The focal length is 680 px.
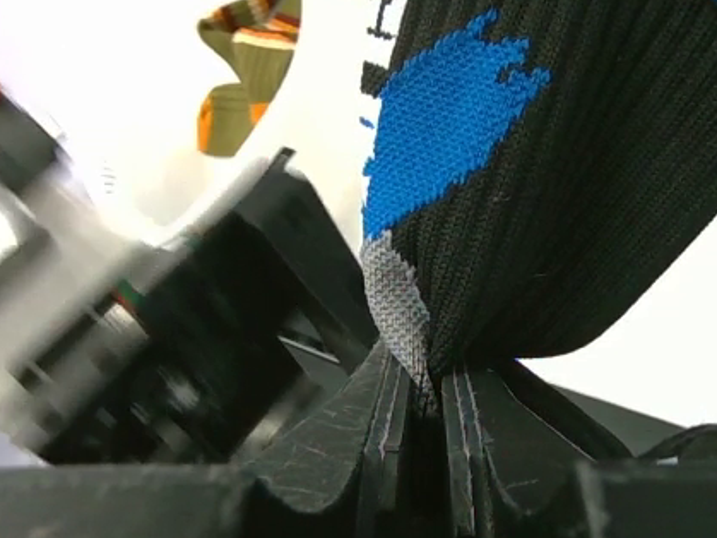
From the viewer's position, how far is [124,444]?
0.668 feet

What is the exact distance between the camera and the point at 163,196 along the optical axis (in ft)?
2.284

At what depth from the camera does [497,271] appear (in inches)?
4.21

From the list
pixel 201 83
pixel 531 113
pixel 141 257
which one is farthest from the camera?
pixel 201 83

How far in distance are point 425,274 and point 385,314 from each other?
0.012 m

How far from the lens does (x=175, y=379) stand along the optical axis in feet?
0.680

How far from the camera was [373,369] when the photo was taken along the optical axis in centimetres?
11.9

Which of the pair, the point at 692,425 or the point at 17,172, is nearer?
the point at 17,172

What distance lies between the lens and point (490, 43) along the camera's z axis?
0.328ft

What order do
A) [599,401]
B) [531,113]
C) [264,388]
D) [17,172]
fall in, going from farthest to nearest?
[599,401] → [264,388] → [17,172] → [531,113]

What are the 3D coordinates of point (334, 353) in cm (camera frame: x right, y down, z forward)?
(-0.7, 2.7, 21.4)

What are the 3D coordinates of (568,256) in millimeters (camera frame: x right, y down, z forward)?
(36, -2, 112)

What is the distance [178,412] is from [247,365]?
25 mm

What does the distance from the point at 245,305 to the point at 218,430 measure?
4.2cm

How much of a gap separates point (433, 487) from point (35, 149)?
12.2 cm

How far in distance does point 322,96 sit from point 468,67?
0.431 meters

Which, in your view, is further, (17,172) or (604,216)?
(17,172)

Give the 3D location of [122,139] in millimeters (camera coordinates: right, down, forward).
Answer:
(-239, -132, 713)

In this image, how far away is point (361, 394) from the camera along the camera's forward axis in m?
0.107

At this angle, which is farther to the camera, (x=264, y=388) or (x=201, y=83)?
(x=201, y=83)

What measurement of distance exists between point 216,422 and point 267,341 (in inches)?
1.18

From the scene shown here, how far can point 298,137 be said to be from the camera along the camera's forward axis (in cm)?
53.6

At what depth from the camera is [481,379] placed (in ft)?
0.366
